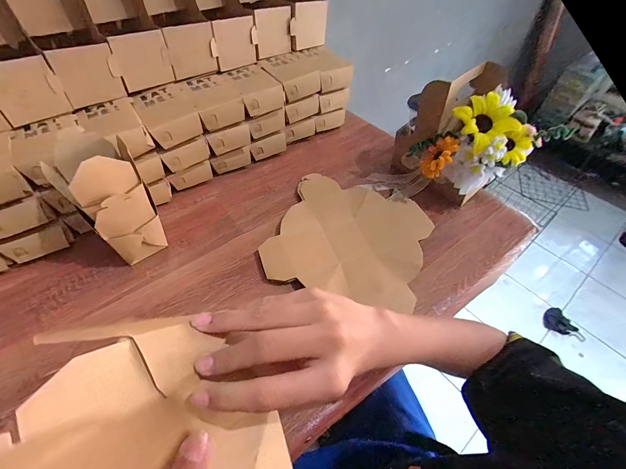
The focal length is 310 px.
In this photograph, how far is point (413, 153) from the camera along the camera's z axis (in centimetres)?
61.0

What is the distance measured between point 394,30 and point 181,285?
1.33m

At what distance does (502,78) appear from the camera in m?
0.49

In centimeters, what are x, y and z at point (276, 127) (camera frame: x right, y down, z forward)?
(-8.0, -23.6, 67.4)

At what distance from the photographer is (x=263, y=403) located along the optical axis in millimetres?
174

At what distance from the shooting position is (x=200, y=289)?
50.2 centimetres

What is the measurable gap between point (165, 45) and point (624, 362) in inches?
73.50

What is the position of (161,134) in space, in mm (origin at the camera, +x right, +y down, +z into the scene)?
(-266, -176, 541)

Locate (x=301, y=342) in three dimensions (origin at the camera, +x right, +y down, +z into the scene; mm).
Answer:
(-7, 67, 190)

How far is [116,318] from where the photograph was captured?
0.46 metres

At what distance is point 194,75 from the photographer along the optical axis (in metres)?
0.63

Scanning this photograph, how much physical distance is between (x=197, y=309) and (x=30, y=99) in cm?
43.5

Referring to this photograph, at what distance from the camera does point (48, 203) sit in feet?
1.61

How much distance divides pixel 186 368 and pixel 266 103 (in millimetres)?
551

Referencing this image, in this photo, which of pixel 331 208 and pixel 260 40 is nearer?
pixel 331 208

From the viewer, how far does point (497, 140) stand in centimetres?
48.9

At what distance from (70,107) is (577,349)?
1810 millimetres

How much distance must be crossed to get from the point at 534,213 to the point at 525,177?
0.36m

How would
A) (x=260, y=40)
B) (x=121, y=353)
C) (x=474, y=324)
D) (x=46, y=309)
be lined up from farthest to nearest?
(x=260, y=40)
(x=46, y=309)
(x=474, y=324)
(x=121, y=353)

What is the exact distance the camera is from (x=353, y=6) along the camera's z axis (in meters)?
1.36

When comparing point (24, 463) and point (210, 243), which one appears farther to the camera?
point (210, 243)

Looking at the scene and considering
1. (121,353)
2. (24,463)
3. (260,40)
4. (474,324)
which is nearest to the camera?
(24,463)

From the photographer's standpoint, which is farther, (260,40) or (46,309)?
(260,40)
